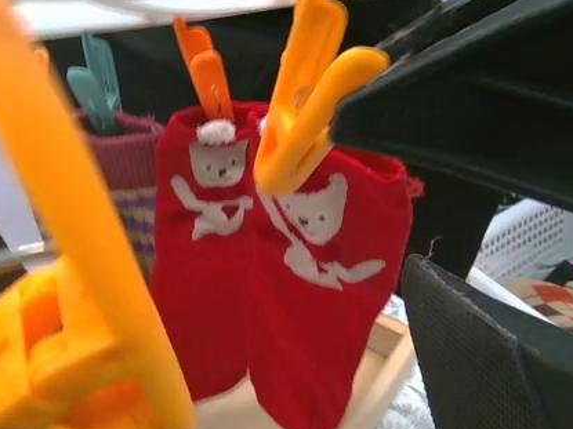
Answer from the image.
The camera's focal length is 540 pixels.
Q: Could you work out the 3D offset from the gripper's fingertips to the orange clip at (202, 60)? Three numbers please, in cm, along the camera axes: x right, y down, z forward.
A: (-2.8, -8.1, 9.5)
Q: To reach the sock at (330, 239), what x, y, z offset in cm should be added to the fingertip position? Axes are the camera's: x right, y down, z forward.
A: (3.0, 0.0, 9.2)
